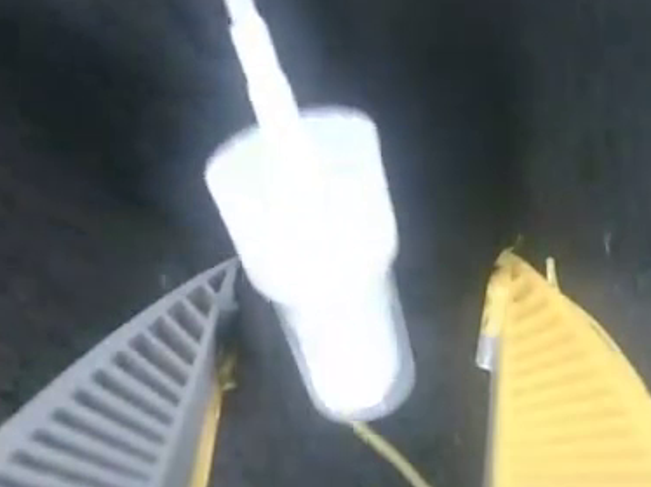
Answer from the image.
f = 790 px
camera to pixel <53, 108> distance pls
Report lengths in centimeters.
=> 12.1 cm
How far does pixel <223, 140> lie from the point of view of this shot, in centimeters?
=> 12.3 cm
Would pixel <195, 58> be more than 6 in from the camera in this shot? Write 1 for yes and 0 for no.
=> 0
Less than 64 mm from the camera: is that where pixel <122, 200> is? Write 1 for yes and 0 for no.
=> 0
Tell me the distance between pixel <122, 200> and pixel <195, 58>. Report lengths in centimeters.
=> 2.7 cm
